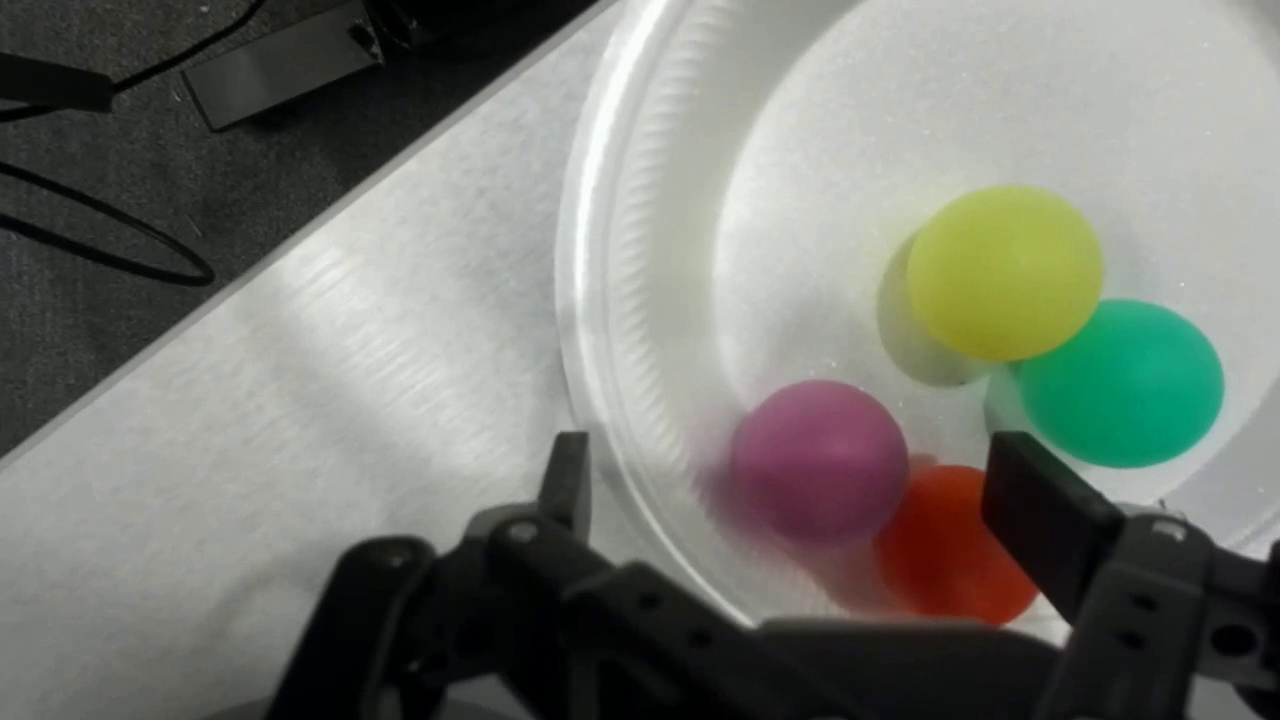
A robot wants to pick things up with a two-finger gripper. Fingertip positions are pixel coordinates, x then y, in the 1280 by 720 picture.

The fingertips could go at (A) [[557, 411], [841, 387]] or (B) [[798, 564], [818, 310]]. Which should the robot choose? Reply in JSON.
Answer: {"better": "B", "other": "finger_hits_object"}

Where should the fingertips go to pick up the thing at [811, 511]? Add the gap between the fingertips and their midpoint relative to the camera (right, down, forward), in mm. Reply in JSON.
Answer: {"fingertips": [[706, 508], [907, 373]], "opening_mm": 61, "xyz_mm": [41, 20, 187]}

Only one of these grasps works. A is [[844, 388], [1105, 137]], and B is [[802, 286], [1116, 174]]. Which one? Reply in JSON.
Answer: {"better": "B", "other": "blocked"}

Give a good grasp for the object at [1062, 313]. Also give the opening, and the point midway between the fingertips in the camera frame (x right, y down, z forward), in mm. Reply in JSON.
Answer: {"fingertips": [[931, 365], [994, 158]], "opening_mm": 51, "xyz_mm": [78, -24, 179]}

